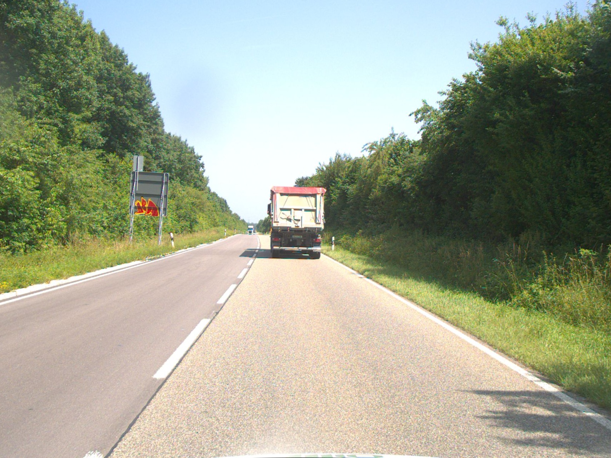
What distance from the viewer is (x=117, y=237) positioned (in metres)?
32.6

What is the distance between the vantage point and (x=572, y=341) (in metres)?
8.57

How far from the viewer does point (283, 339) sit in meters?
8.50

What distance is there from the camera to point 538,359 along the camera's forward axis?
7.20 meters

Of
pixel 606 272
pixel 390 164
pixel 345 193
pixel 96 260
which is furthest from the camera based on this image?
pixel 345 193

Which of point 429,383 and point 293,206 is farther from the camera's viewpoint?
point 293,206

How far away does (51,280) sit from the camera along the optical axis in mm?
16044

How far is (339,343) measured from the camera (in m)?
8.23

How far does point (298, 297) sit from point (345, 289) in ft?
8.03

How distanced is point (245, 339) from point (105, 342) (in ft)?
5.98

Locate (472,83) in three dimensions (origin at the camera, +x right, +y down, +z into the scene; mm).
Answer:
(5213, -4315, 19228)

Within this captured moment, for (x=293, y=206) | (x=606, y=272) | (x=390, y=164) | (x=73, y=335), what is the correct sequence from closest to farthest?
(x=73, y=335)
(x=606, y=272)
(x=293, y=206)
(x=390, y=164)

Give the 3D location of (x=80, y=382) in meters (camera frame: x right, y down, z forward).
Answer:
(-2.21, 1.43, 6.03)

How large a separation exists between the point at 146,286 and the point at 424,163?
58.6 feet

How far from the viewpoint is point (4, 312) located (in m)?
10.5

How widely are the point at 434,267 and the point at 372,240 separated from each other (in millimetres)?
13389

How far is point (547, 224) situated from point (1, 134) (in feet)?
66.7

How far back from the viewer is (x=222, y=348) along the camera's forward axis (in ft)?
25.7

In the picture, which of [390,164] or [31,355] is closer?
[31,355]

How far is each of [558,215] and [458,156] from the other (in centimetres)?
1080

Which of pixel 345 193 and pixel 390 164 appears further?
pixel 345 193

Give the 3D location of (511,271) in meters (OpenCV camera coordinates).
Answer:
(4.76, 0.93, 14.29)

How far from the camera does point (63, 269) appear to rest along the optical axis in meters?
17.7
